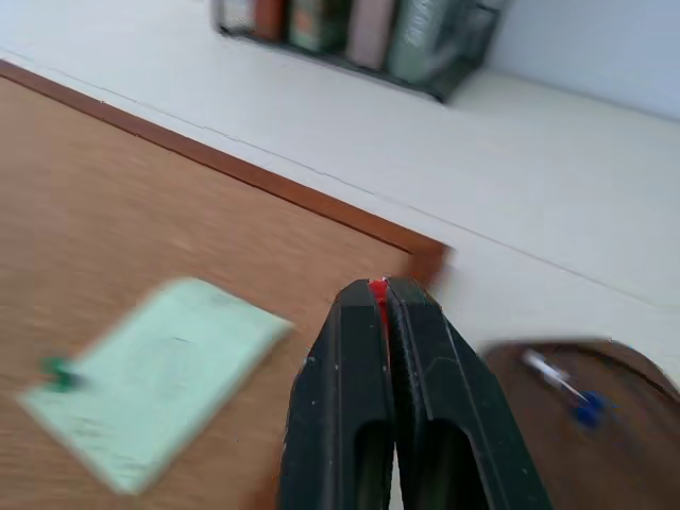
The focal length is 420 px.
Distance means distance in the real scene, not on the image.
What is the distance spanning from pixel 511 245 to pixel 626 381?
0.102m

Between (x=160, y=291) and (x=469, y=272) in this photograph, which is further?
(x=469, y=272)

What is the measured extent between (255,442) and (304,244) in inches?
3.99

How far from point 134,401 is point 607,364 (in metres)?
0.189

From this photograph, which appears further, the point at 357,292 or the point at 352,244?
the point at 352,244

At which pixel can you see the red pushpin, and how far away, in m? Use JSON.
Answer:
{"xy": [377, 288], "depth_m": 0.090}

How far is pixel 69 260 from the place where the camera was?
0.588ft

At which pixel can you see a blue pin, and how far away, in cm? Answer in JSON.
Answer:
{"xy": [582, 407], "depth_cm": 16.1}

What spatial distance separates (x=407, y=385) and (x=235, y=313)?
0.118 m

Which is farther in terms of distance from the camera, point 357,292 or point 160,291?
point 160,291

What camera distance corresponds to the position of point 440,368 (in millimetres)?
64

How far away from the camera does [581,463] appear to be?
5.65 inches

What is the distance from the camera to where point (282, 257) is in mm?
201

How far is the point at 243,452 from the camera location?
13.0cm

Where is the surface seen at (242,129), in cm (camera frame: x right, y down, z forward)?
(-7.2, -9.8, 32.4)

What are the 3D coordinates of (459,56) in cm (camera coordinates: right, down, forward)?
(15.4, -24.7, 51.7)

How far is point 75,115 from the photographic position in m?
0.278

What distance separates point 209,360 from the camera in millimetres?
152

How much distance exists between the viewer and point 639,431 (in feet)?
0.510
